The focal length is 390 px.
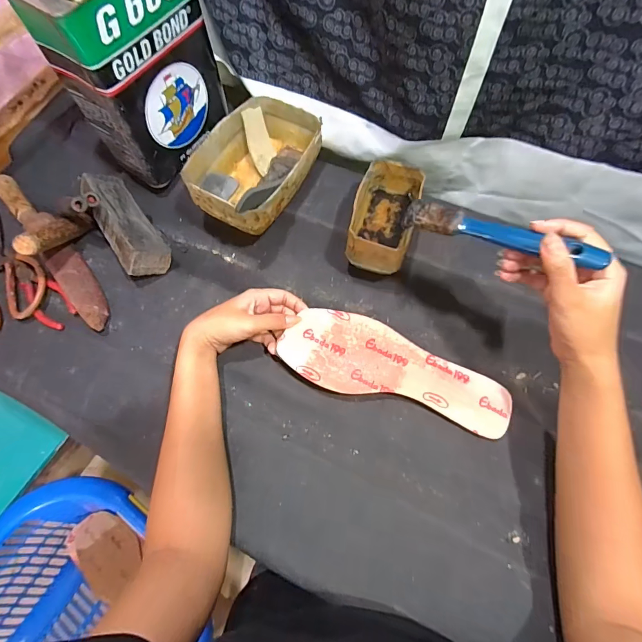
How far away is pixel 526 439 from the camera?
415 mm

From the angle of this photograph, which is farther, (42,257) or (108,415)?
(42,257)

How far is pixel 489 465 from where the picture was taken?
1.338ft

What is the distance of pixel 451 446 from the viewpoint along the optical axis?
41.3 cm

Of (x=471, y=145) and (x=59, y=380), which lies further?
(x=471, y=145)

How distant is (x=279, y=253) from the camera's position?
0.532 metres

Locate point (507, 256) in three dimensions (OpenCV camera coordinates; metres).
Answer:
(0.159, -0.058, 0.340)

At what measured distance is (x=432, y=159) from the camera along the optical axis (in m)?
0.669

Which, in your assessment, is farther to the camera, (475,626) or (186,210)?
(186,210)

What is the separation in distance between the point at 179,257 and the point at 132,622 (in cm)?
38.5

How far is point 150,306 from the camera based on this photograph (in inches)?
18.54

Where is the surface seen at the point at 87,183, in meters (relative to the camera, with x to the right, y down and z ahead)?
(-0.326, -0.193, 0.508)

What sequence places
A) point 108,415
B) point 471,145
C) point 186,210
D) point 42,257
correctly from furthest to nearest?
point 471,145, point 186,210, point 42,257, point 108,415

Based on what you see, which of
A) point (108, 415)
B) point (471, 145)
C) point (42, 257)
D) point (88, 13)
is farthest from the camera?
point (471, 145)

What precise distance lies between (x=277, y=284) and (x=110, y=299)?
210 mm

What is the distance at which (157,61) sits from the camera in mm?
407

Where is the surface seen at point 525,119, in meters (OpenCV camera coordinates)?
(0.304, -0.306, 0.574)

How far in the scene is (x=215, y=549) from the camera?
33.9 cm

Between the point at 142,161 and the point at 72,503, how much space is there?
588mm

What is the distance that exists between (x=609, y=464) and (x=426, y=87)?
1.630 ft

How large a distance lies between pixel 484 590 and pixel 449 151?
23.53 inches

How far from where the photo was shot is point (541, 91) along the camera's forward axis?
532 millimetres

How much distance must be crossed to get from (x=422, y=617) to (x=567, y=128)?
2.076 feet
